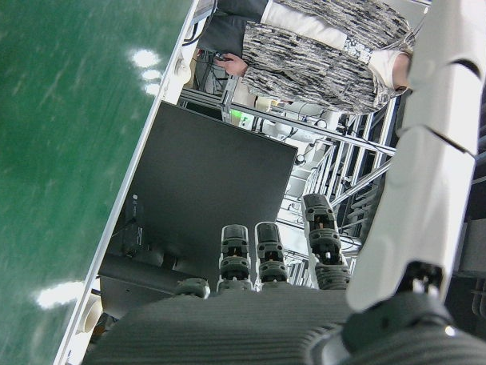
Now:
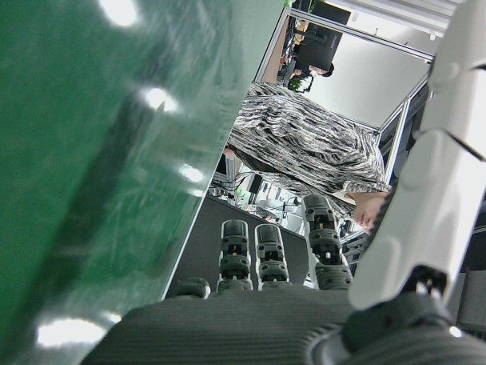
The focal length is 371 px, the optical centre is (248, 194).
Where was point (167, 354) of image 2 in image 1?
on the gripper
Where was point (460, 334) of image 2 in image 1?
on the gripper
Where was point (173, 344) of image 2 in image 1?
on the gripper
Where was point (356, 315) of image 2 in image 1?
on the gripper
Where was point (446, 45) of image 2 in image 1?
moved
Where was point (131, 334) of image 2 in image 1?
on the gripper
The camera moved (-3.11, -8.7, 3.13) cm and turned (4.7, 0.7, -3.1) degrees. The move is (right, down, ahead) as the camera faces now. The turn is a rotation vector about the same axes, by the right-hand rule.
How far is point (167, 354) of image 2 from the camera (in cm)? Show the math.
In image 1: it moves with the camera, so can't triangulate
Estimated depth ~ 7.7 cm
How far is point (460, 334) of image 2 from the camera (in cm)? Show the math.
In image 1: it moves with the camera, so can't triangulate
Estimated depth ~ 6.5 cm
